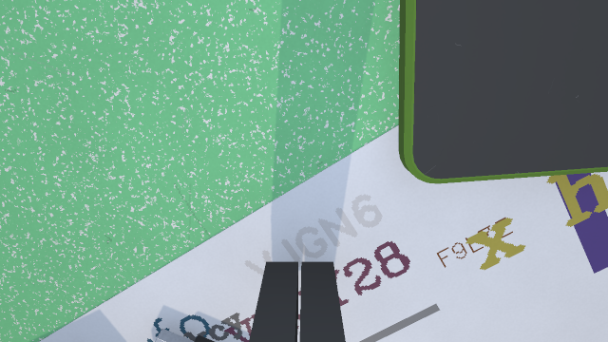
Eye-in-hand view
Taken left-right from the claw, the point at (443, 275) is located 1.9 inches to the right.
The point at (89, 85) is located 3.3 inches from the end effector's fingertips.
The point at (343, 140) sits 1.8 inches from the gripper's fingertips.
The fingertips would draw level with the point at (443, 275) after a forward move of 0.3 inches.
